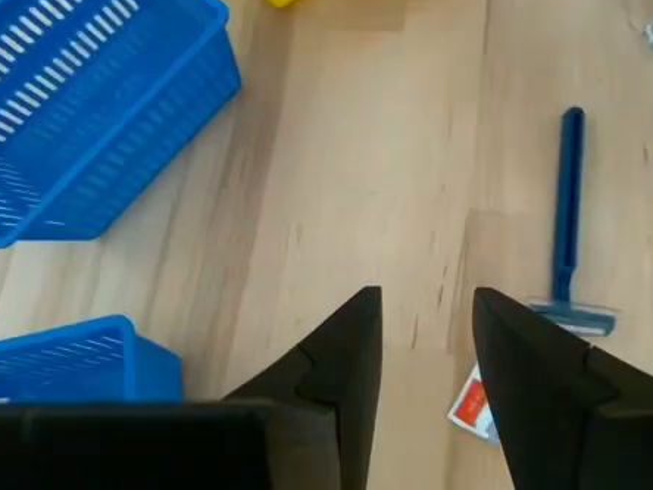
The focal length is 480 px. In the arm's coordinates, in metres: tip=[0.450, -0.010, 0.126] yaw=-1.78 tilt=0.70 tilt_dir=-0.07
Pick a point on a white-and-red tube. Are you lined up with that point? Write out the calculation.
White-and-red tube: pixel (468, 403)
Where the gripper would land if it went straight down: (440, 357)
Error right in the picture ≈ 0.013 m
Error up in the picture ≈ -0.021 m
Picture right, in the arm's axes = (cos(yaw), sin(yaw)) = (cos(-1.78), sin(-1.78)) = (-0.208, -0.978)
Picture up, in the arm's axes = (-sin(yaw), cos(yaw)) = (0.978, -0.208)
Move = error right × picture right + error up × picture up = 0.013 × (-0.208, -0.978) + (-0.021) × (0.978, -0.208) = (-0.023, -0.008) m
Goal = tip + move = (0.450, -0.010) + (-0.023, -0.008) = (0.427, -0.018) m
Distance to move = √((-0.023)² + (-0.008)²) = 0.024 m
Lined up (within 0.02 m)? 0.024 ≥ 0.02, so no
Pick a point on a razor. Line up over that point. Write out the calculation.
Razor: pixel (568, 209)
Where the gripper would land if it went straight down: (440, 357)
Error right in the picture ≈ 0.066 m
Error up in the picture ≈ 0.069 m
Picture right, in the arm's axes = (cos(yaw), sin(yaw)) = (cos(-1.78), sin(-1.78)) = (-0.208, -0.978)
Picture up, in the arm's axes = (-sin(yaw), cos(yaw)) = (0.978, -0.208)
Move = error right × picture right + error up × picture up = 0.066 × (-0.208, -0.978) + 0.069 × (0.978, -0.208) = (0.054, -0.079) m
Goal = tip + move = (0.450, -0.010) + (0.054, -0.079) = (0.504, -0.089) m
Distance to move = √(0.054² + (-0.079)²) = 0.096 m
Lined up to begin with (within 0.02 m)? 0.096 ≥ 0.02, so no
